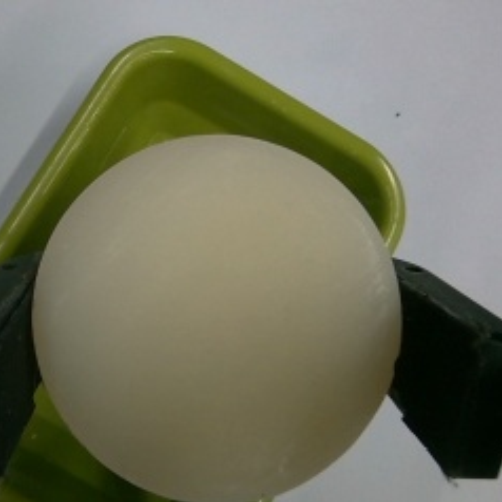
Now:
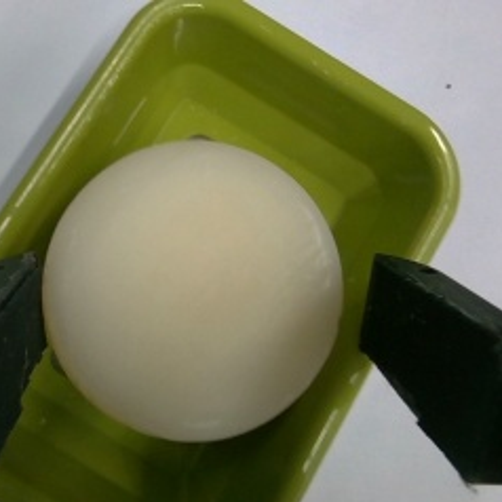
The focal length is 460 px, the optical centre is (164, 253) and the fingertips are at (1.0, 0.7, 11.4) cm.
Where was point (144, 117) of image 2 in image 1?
[123, 147]
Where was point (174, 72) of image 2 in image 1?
[148, 108]
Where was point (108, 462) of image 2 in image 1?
[96, 476]
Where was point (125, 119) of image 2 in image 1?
[107, 149]
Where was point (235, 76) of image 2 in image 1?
[204, 112]
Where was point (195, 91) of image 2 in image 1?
[167, 125]
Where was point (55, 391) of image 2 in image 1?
[46, 407]
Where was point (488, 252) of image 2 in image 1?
[438, 263]
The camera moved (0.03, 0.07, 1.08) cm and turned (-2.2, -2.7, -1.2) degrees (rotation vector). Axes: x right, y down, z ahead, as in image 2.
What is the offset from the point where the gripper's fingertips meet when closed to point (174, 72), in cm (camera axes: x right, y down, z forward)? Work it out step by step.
In image 1: (148, 108)
Lens distortion: small, but the point shifts too little to triangulate reliably
Estimated depth ~ 13.0 cm
Right of the camera = (x - centre x) * depth / focal length = (174 - 164) * 13.0 / 460 = 0.3 cm
Down from the camera = (y - centre y) * depth / focal length = (72 - 253) * 13.0 / 460 = -5.1 cm
Offset = (right, down, depth) - fingertips = (0.3, -5.1, 13.0) - (1.0, 0.7, 11.4) = (-0.7, -5.8, 1.6) cm
Between the fingers? no
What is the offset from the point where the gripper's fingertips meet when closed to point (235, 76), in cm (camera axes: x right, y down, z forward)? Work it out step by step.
In image 1: (204, 112)
Lens distortion: small
Corrected for the turn = (204, 112) rotated by (2.2, 2.7, 1.2) degrees = (230, 93)
Disparity in y = 93 - 76 = 17 px
Pixels from centre = 93 - 253 = -160 px
Depth = (focal length * move down - pixels from centre * move ahead) / disparity = (460 * 0.07 - (-160) * 1.08) / 17 = (32.2 - (-172.8)) / 17 = 205 / 17 = 12.1 cm
Right of the camera = (x - centre x) * depth / focal length = (235 - 164) * 12.1 / 460 = 1.9 cm
Down from the camera = (y - centre y) * depth / focal length = (76 - 253) * 12.1 / 460 = -4.7 cm
Offset = (right, down, depth) - fingertips = (1.9, -4.7, 12.1) - (1.0, 0.7, 11.4) = (0.9, -5.4, 0.7) cm
Between the fingers? no
